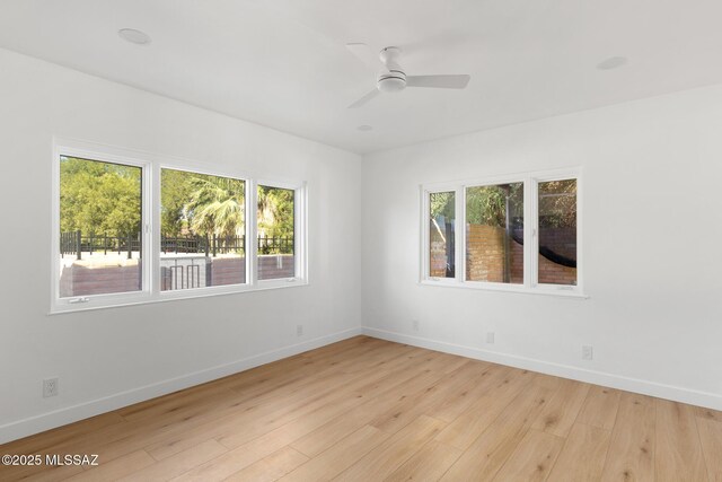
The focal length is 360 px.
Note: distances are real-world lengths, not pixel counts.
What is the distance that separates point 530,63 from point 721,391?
3131mm

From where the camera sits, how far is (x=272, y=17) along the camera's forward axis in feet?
7.08

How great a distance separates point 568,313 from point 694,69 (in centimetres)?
231

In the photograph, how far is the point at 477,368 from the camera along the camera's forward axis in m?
4.02

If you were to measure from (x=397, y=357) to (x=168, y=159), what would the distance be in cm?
330

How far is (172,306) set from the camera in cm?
341

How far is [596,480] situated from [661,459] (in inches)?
23.2

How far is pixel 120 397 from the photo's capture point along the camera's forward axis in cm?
305

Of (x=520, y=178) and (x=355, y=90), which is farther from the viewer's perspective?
(x=520, y=178)

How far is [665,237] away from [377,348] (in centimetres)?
329

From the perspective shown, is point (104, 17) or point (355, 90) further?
point (355, 90)

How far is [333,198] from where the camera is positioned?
5113 mm

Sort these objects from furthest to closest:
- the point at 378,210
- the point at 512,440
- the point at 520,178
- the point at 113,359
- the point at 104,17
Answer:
the point at 378,210
the point at 520,178
the point at 113,359
the point at 512,440
the point at 104,17

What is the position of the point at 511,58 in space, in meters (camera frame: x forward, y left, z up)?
(2.63, -1.09, 1.33)

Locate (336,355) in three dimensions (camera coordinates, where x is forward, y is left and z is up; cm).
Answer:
(451, 30, -142)

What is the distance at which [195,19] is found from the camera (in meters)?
2.19

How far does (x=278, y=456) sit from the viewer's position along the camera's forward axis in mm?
2383

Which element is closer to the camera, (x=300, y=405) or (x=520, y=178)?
(x=300, y=405)

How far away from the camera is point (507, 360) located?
411 centimetres

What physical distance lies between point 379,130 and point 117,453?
12.5 feet

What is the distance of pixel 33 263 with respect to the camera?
8.77 ft

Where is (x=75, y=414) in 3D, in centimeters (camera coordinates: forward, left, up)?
(281, 222, -135)

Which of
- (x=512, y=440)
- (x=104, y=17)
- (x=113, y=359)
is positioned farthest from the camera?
(x=113, y=359)
